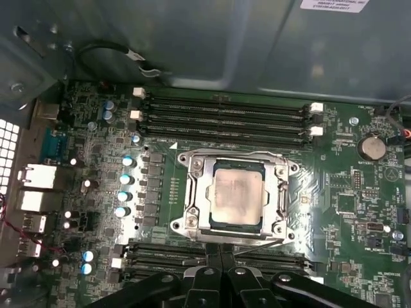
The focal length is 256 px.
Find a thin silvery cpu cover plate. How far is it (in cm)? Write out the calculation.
Position in the image: (198, 201)
Edges: (186, 193), (288, 200)
Apparent size = √((288 - 186)² + (200 - 193)²) = 102 px
True size ≈ 8.3 cm
Depth = focal length · true size / apparent size = 256 · 8.3 / 102 = 20.8 cm
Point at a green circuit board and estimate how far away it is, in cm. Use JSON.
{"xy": [359, 212], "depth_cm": 21.0}
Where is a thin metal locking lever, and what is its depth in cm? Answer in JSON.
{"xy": [267, 245], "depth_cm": 20.4}
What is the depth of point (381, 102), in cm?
22.0
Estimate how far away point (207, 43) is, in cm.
16.8
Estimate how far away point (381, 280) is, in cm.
20.1
